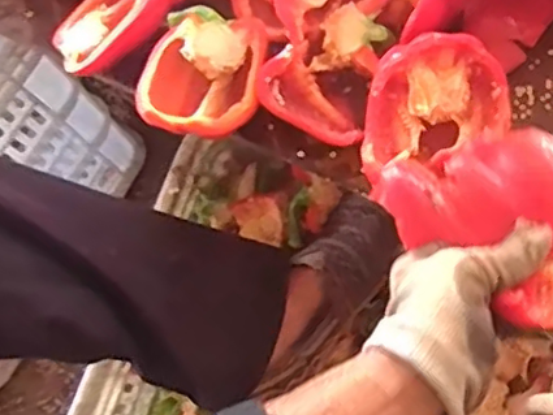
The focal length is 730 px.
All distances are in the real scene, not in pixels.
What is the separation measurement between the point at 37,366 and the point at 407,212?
59.6 cm

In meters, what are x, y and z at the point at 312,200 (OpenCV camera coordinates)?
(0.034, -0.006, 0.633)

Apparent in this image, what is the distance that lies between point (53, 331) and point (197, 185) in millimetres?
199

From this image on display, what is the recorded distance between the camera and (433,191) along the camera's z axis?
440 mm

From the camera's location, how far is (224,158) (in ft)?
2.210

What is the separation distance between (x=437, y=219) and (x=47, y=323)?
23.5 cm

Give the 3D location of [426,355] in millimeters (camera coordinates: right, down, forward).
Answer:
(76, 75, 364)

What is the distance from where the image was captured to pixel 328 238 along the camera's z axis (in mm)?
626

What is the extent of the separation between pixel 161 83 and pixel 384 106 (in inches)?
6.29

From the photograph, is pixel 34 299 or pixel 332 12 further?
pixel 332 12

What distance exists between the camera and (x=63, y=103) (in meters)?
0.785

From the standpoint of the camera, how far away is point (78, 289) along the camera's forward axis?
0.462 meters

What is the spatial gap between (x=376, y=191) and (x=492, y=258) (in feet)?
0.266

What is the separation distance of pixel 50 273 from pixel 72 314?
30 mm

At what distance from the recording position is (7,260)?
44.3cm

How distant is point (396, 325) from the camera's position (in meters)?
0.378

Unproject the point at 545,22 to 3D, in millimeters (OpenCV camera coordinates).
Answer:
(205, -142, 524)

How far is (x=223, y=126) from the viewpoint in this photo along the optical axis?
1.728ft

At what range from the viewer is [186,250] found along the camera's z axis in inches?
21.95
